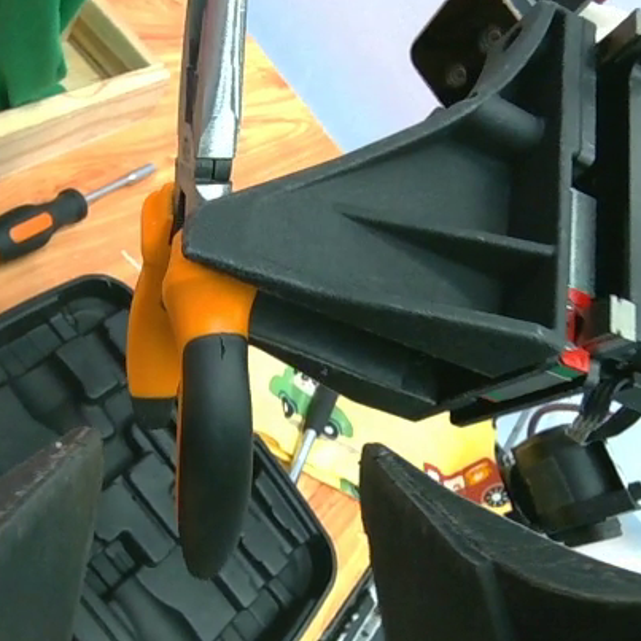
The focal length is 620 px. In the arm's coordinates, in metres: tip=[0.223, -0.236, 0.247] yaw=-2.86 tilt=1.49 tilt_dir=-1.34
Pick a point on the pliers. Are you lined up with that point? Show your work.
Pliers: at (191, 309)
Spot straight below the gripper: (227, 447)
Gap right in the picture: about -0.022 m
Gap up in the picture: about 0.019 m
Picture right, in the arm's axes = (cos(yaw), sin(yaw)) = (cos(-2.86), sin(-2.86)) = (-0.961, -0.278)
Picture up, in the arm's axes = (-sin(yaw), cos(yaw)) = (0.278, -0.961)
Move = gap right * picture right + gap up * picture up = -0.022 * (-0.961, -0.278) + 0.019 * (0.278, -0.961) = (0.026, -0.012) m
Target = tip + move = (0.223, -0.236) + (0.026, -0.012) = (0.249, -0.248) m
Distance to move = sqrt(0.026^2 + (-0.012)^2) = 0.029 m
Lined up (within 0.02 m)? 0.029 >= 0.02, so no
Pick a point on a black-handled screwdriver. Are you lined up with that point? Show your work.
Black-handled screwdriver: at (322, 404)
Spot straight below the gripper: (227, 447)
Gap right in the picture: about 0.212 m
Gap up in the picture: about 0.193 m
Picture right, in the arm's axes = (cos(yaw), sin(yaw)) = (cos(-2.86), sin(-2.86)) = (-0.961, -0.278)
Picture up, in the arm's axes = (-sin(yaw), cos(yaw)) = (0.278, -0.961)
Move = gap right * picture right + gap up * picture up = 0.212 * (-0.961, -0.278) + 0.193 * (0.278, -0.961) = (-0.150, -0.244) m
Target = tip + move = (0.223, -0.236) + (-0.150, -0.244) = (0.073, -0.480) m
Distance to move = sqrt((-0.150)^2 + (-0.244)^2) = 0.286 m
Lined up (within 0.02 m)? 0.286 >= 0.02, so no
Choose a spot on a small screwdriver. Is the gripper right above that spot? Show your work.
Small screwdriver: at (24, 228)
Spot straight below the gripper: (227, 447)
Gap right in the picture: about -0.043 m
Gap up in the picture: about 0.232 m
Picture right, in the arm's axes = (cos(yaw), sin(yaw)) = (cos(-2.86), sin(-2.86)) = (-0.961, -0.278)
Picture up, in the arm's axes = (-sin(yaw), cos(yaw)) = (0.278, -0.961)
Move = gap right * picture right + gap up * picture up = -0.043 * (-0.961, -0.278) + 0.232 * (0.278, -0.961) = (0.106, -0.211) m
Target = tip + move = (0.223, -0.236) + (0.106, -0.211) = (0.329, -0.447) m
Distance to move = sqrt(0.106^2 + (-0.211)^2) = 0.236 m
Lined up (within 0.02 m)? 0.236 >= 0.02, so no
